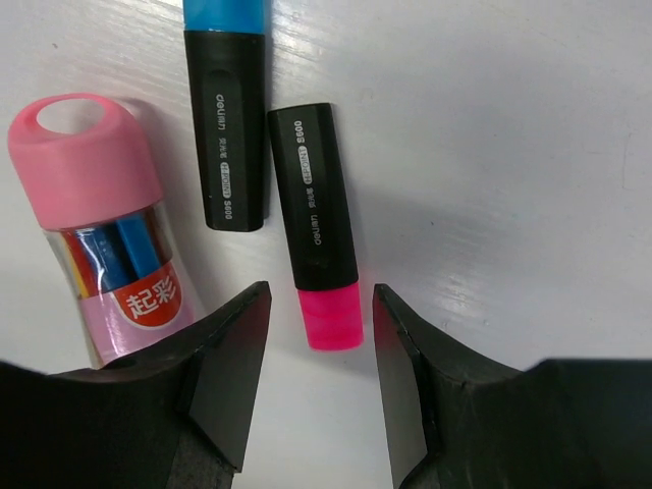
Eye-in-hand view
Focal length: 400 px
Estimate the distance between the fingertips and the highlighter @ (225, 30). Give it in centimetres.
Answer:
It measures 9.6 centimeters.
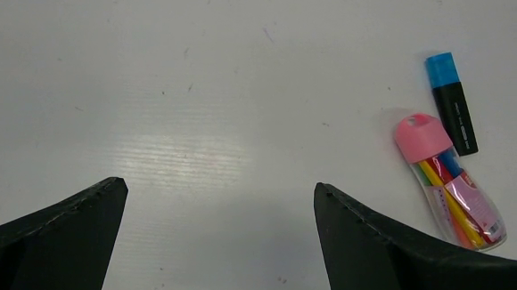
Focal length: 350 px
Estimate the distance between the fingertips and the marker pen case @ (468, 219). Give it in centimetres.
Answer:
It measures 26.8 centimeters.
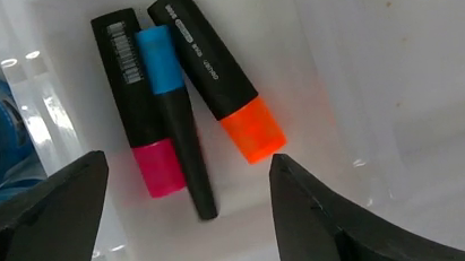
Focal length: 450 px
Estimate the distance between the fingertips and the orange-capped highlighter. Give it in centimetres.
Answer:
It measures 9.9 centimeters.
